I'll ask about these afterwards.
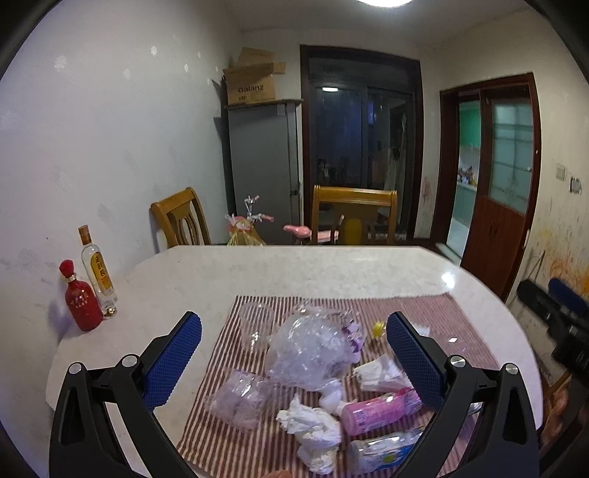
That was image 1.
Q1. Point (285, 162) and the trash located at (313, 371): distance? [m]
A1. 1.77 m

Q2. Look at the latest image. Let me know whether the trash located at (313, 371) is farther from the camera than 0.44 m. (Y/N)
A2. N

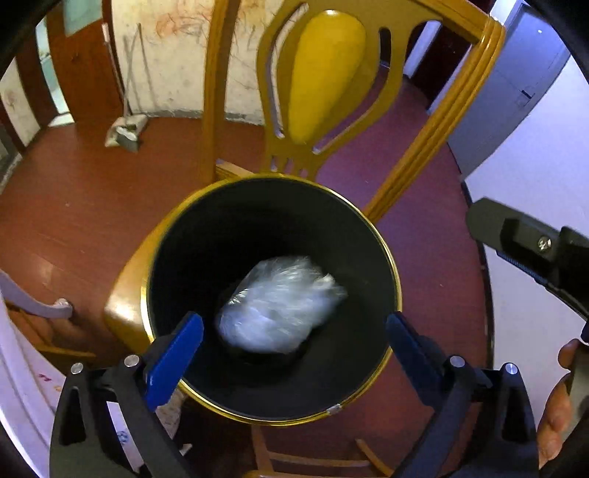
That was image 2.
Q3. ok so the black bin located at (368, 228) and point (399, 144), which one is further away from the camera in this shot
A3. Point (399, 144)

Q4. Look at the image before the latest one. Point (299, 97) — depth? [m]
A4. 2.19 m

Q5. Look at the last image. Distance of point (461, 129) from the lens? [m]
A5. 1.49 m

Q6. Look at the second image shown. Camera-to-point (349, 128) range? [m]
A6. 0.32 m

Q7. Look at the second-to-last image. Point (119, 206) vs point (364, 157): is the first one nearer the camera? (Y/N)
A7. Y

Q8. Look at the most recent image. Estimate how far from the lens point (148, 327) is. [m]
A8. 0.15 m

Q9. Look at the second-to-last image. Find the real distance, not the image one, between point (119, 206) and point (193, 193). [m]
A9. 0.59 m

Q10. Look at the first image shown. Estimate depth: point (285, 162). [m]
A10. 1.83 m

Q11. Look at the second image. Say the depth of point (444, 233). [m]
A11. 1.17 m

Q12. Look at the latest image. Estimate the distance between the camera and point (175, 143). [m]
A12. 1.08 m

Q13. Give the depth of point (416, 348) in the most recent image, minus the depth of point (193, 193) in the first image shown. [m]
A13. -1.17 m

